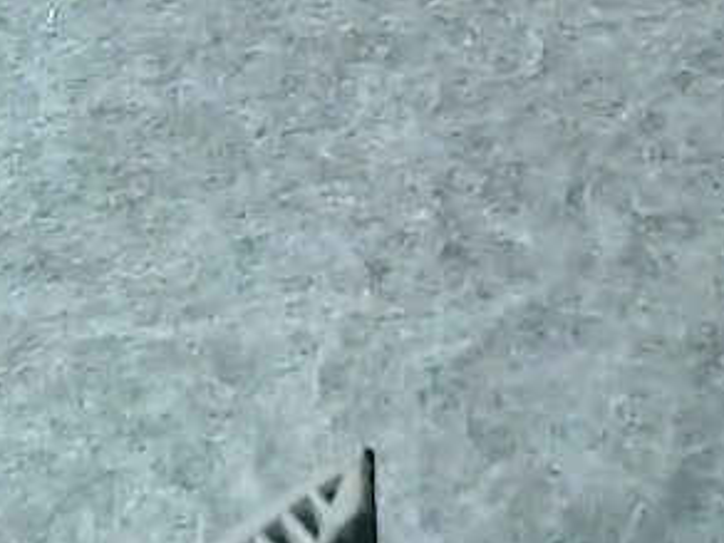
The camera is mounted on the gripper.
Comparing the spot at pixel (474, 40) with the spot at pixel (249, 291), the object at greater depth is the spot at pixel (474, 40).
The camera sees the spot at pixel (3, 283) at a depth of 26 cm.
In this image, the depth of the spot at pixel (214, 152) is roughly 27 cm.
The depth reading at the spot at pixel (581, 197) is 25 cm.
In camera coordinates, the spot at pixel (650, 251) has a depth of 24 cm.
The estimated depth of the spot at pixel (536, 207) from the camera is 25 cm.
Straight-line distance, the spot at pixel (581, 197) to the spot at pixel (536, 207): 1 cm.
